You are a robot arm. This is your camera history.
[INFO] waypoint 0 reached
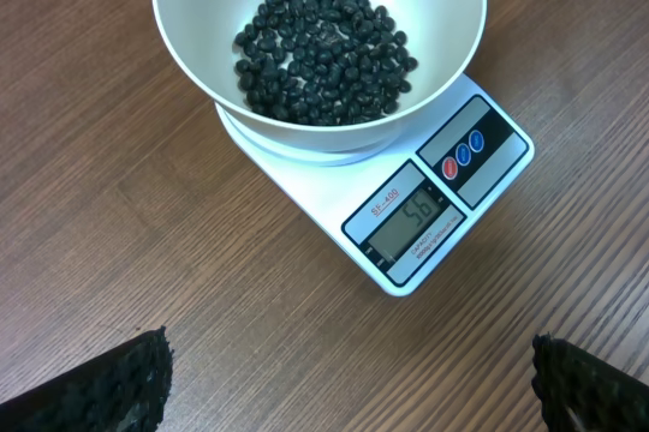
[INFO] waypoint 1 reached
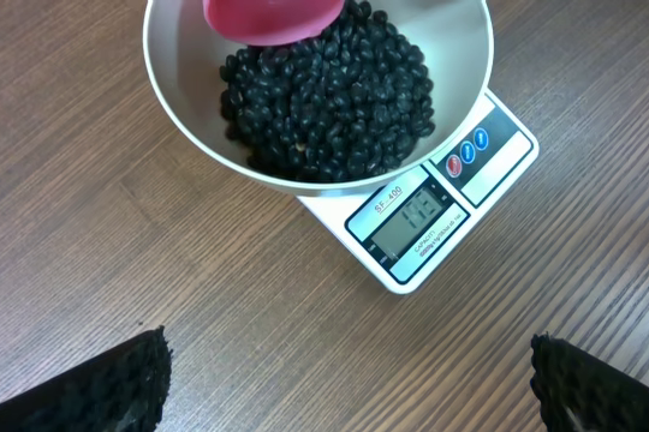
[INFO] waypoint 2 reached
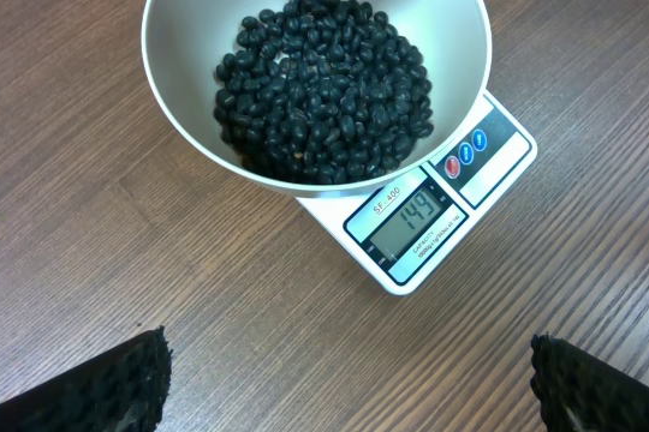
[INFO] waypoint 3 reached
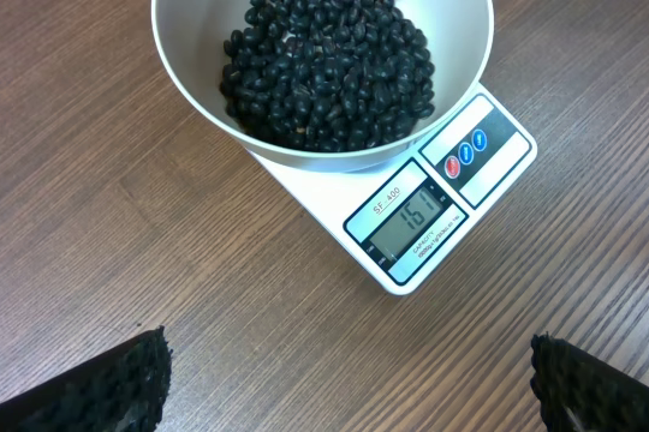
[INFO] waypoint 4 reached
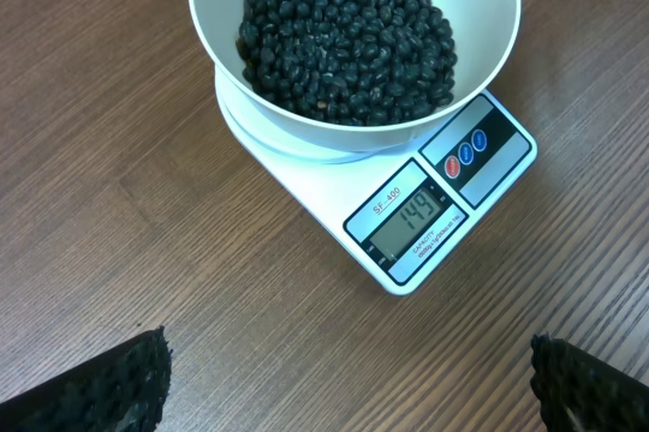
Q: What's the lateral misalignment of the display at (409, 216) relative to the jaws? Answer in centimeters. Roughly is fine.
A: 3 cm to the right.
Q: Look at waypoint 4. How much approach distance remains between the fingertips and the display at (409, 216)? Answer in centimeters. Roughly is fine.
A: 16 cm.
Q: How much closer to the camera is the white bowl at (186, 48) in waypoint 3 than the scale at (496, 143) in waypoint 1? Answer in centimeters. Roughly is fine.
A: 7 cm.
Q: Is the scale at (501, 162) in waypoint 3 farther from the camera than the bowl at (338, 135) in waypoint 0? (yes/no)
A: Yes.
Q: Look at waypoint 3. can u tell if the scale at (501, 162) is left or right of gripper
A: Right.
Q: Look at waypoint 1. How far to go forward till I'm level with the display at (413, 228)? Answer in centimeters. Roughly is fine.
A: 16 cm.
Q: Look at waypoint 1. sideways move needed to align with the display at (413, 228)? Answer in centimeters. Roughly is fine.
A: 4 cm to the right.
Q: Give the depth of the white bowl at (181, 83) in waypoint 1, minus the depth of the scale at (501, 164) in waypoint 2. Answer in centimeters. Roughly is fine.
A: -7 cm.
